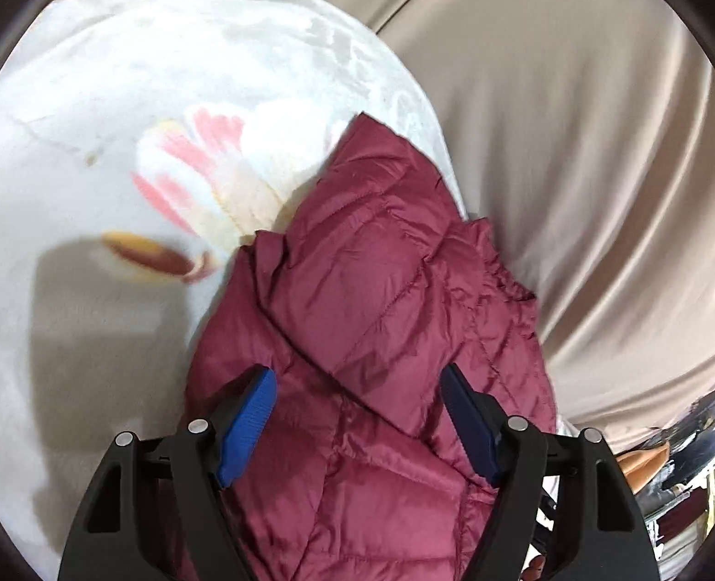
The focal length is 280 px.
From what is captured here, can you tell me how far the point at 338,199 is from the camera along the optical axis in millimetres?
165

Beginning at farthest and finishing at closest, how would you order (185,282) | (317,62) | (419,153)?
(419,153) > (317,62) > (185,282)

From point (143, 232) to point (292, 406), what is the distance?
117 mm

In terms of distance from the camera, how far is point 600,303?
12.81 inches

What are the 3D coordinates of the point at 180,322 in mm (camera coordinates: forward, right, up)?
(112, -82, -14)

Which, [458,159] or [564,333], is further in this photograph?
[564,333]

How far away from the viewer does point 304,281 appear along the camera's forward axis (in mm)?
142

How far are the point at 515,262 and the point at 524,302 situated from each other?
0.063m

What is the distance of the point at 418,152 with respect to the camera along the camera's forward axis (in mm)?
248

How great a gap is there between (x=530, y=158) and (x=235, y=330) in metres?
0.349

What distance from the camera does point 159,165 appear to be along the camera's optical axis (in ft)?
0.384

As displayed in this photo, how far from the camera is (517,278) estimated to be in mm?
394

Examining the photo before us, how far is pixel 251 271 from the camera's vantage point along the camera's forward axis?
137 millimetres

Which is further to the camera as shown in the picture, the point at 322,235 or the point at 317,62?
the point at 317,62

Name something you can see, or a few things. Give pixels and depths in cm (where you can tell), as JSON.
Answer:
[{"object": "beige curtain", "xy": [587, 177], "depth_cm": 23.5}, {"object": "white flower-printed blanket", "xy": [105, 131]}]

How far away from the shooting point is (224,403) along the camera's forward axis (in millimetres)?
80

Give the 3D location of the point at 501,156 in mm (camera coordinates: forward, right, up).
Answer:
(285, 175, 164)

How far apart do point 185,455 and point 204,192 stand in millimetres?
134
